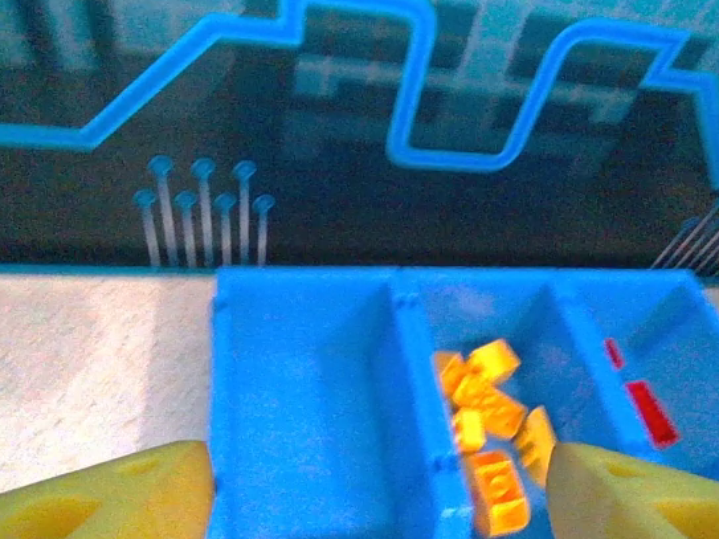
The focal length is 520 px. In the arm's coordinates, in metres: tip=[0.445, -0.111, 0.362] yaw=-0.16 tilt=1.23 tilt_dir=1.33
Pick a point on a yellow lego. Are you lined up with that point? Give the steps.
Yellow lego: pixel (501, 506)
Where the gripper would land if it went straight down: below the image
Error right in the image: about 0.159 m
Error up in the image: about 0.105 m
Image right, in the arm's axes = (cos(yaw), sin(yaw)) = (cos(-0.16), sin(-0.16)) = (0.987, -0.159)
Image up, in the arm's axes = (-sin(yaw), cos(yaw)) = (0.159, 0.987)
Move = error right * image right + error up * image up = 0.159 * (0.987, -0.159) + 0.105 * (0.159, 0.987) = (0.174, 0.078) m
New position = tip + move = (0.445, -0.111) + (0.174, 0.078) = (0.619, -0.033) m
Length of the move = sqrt(0.174^2 + 0.078^2) = 0.191 m
Lined up (within 0.02 m)? 0.191 >= 0.02, so no
